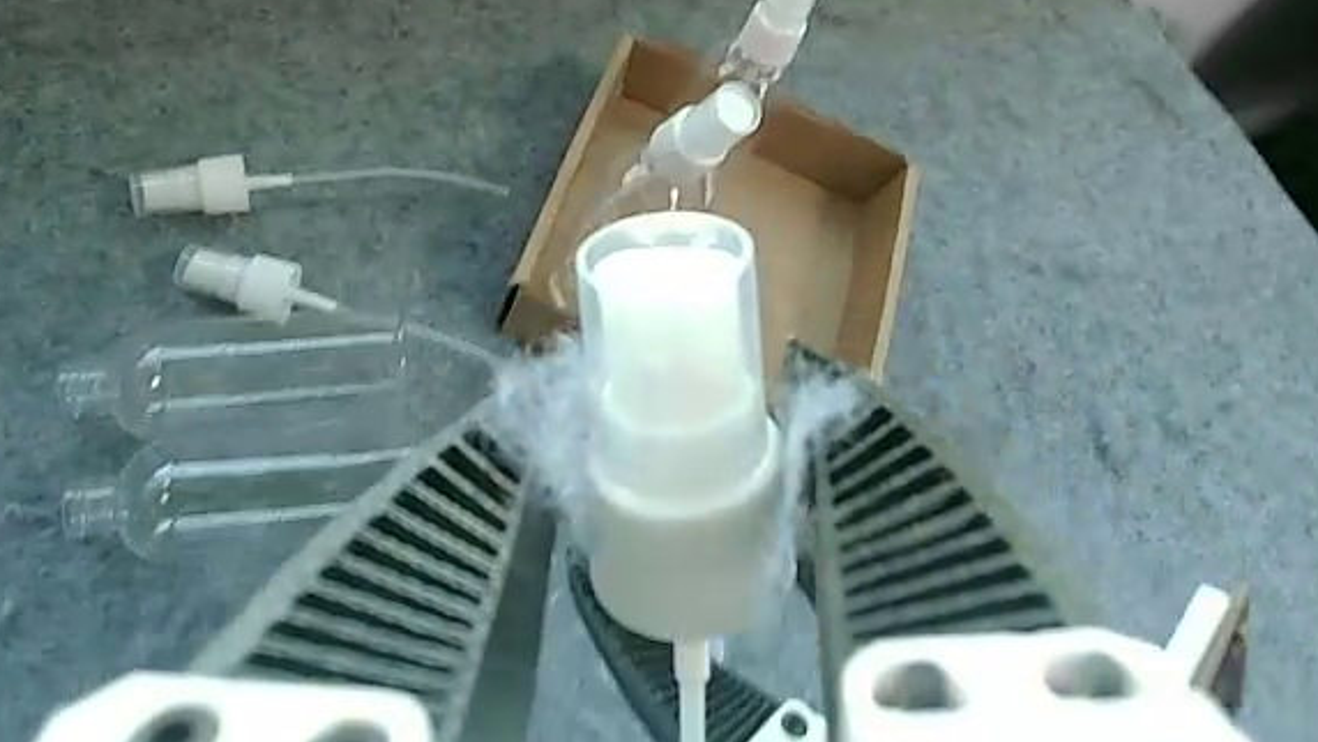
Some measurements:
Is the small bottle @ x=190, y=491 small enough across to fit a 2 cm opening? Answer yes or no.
no

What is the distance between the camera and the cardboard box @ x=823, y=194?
52.2 cm

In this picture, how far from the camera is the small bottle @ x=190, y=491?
36.5 cm

